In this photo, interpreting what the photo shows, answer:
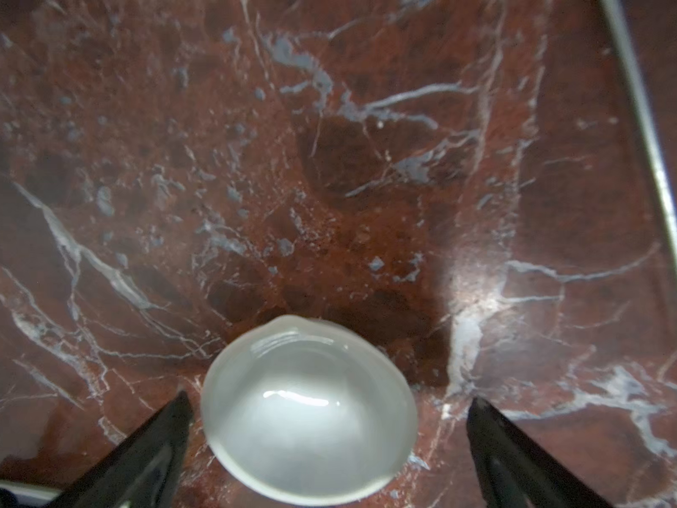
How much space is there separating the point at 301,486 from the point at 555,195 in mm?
115

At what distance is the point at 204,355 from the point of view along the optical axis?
0.108 m

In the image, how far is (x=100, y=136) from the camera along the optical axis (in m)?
0.082

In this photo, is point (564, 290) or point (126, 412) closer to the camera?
point (564, 290)

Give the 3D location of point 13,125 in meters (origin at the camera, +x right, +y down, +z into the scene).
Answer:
(-0.099, -0.036, 0.082)

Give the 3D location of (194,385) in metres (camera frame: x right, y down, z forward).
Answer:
(-0.059, 0.050, 0.113)

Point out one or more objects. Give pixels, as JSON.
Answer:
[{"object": "small white dish", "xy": [308, 440]}]

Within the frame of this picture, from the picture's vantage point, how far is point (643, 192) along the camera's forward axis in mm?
84

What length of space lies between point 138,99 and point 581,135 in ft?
0.404

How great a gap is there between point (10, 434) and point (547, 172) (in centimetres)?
23.9

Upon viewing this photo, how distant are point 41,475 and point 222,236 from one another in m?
0.161

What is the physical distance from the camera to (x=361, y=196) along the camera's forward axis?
0.087 m

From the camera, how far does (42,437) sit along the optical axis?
0.126 meters

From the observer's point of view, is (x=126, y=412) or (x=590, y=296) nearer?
(x=590, y=296)

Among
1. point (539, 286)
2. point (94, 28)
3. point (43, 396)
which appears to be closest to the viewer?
point (94, 28)

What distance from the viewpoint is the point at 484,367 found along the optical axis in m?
0.105

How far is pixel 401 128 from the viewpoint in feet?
0.263

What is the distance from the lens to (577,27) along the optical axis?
0.236ft
